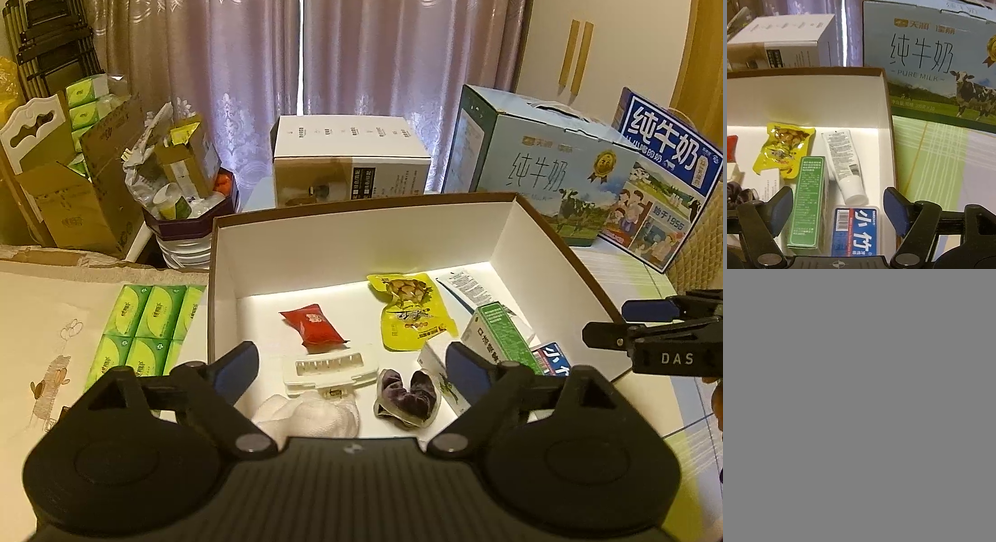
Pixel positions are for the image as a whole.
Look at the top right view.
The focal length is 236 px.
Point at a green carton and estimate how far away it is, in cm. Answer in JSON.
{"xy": [809, 195], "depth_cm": 24.7}
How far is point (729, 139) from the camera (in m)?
0.36
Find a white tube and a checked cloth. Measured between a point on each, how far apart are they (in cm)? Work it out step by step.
White tube: at (842, 157), depth ≈ 33.0 cm
Checked cloth: at (980, 185), depth ≈ 29.0 cm
Gap in the image plane ≈ 20.4 cm
Depth gap = 33.0 − 29.0 = 4.0 cm
Straight-line distance = √(gap in the image plane² + depth gap²) = √(20.4² + 4.0²) = 20.8 cm
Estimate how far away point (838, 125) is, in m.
0.38
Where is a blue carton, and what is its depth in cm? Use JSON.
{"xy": [854, 229], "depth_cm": 23.7}
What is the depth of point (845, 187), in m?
0.28
